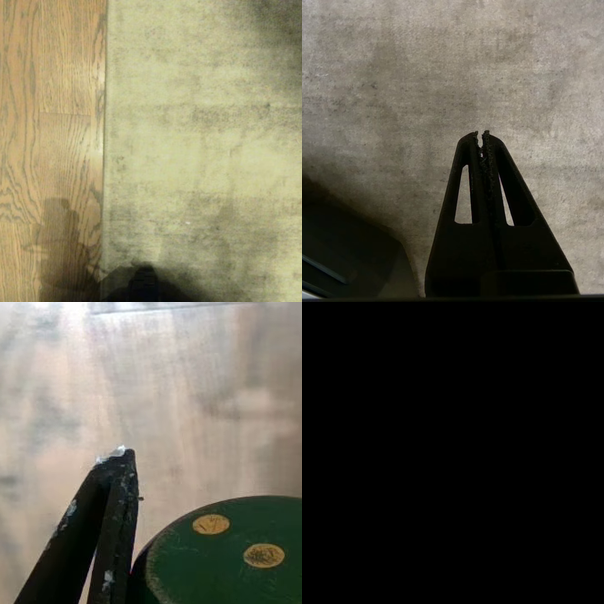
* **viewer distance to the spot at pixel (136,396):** 0.464 metres
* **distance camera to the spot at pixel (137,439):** 0.475 metres
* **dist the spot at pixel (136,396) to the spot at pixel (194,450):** 0.062 metres
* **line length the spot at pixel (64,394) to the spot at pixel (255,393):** 0.146 metres
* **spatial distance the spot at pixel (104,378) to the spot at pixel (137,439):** 0.054 metres
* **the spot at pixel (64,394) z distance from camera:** 0.467 metres
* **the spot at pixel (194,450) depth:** 0.475 metres
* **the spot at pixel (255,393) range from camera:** 0.457 metres
